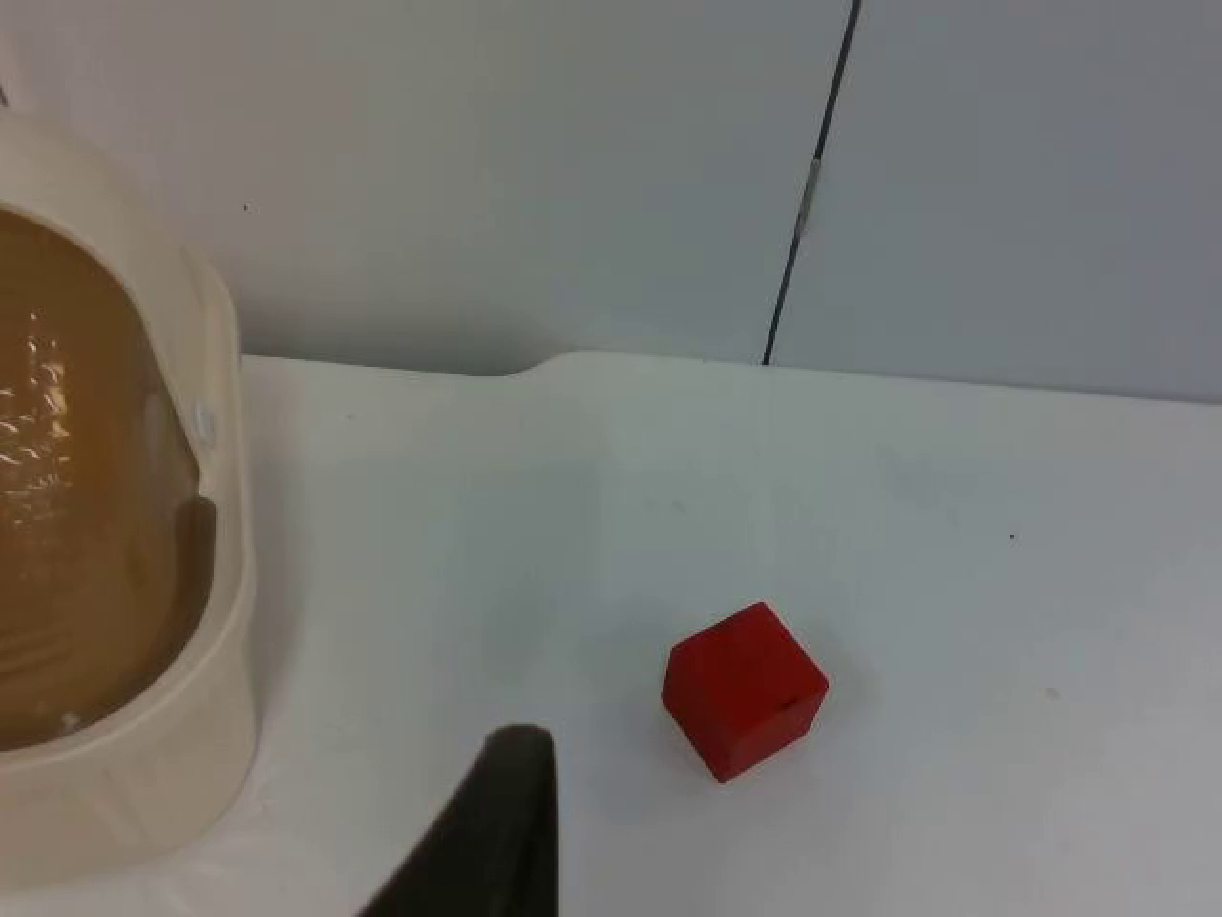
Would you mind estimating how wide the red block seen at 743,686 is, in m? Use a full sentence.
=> The width of the red block seen at 743,686 is 0.07m.
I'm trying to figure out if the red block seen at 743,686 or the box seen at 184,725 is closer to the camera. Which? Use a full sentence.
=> Of the red block seen at 743,686 and the box seen at 184,725, the lower depth value goes to the box.
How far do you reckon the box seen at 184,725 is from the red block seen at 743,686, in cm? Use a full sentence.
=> As the crow flies, the box seen at 184,725 to the red block seen at 743,686 is 22cm.
